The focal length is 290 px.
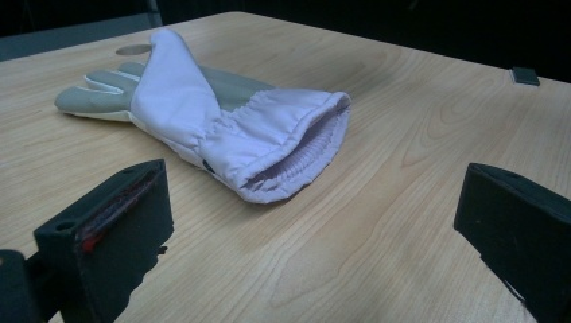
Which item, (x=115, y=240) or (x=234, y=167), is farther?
(x=234, y=167)

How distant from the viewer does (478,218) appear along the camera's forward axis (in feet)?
0.26

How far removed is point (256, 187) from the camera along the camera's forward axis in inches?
6.37

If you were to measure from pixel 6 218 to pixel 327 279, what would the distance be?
184 mm

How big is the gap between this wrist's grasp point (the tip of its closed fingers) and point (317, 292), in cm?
5.5

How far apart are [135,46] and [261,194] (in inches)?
15.02

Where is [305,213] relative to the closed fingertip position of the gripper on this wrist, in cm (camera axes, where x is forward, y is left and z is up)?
(5.5, -0.2, -2.2)

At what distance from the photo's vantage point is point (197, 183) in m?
0.19

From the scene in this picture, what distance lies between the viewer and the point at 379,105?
0.27 meters

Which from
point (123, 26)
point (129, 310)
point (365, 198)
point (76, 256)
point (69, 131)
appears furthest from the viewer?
point (123, 26)

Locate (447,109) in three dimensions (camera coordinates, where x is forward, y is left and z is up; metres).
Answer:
(0.264, -0.147, 0.047)

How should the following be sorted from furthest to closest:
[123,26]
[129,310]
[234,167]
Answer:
[123,26]
[234,167]
[129,310]

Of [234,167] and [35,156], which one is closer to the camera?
[234,167]

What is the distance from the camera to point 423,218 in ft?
0.54

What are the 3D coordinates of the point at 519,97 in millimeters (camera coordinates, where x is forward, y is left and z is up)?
(279, -225, 62)

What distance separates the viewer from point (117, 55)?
15.34 inches

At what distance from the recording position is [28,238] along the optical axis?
15.5 centimetres

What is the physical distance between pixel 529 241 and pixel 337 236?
0.10m

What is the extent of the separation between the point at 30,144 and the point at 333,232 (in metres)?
0.24

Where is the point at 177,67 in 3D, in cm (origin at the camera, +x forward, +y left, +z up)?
(22.8, 8.5, 7.3)

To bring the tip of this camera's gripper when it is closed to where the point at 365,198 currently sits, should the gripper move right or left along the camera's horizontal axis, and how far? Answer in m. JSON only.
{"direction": "right", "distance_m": 0.039}

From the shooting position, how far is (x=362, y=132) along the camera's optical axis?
9.29 inches

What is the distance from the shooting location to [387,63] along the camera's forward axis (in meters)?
0.35

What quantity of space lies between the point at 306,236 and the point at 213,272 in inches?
1.98

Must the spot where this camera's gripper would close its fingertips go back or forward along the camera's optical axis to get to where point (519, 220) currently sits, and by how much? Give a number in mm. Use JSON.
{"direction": "back", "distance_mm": 47}

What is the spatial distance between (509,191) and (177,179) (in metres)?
0.18

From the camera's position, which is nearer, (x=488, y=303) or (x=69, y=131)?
(x=488, y=303)
